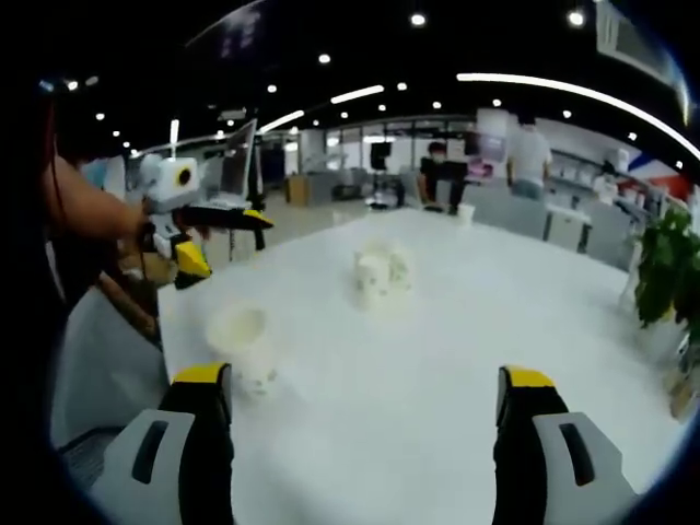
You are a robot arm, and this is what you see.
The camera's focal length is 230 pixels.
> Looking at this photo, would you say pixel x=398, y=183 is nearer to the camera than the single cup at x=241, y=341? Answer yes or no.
no
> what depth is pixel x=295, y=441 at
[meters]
0.182 meters
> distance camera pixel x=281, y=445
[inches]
6.9 inches
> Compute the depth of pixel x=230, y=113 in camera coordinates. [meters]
3.904 meters
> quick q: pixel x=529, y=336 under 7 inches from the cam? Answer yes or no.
no
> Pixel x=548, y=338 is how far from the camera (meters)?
0.292 meters
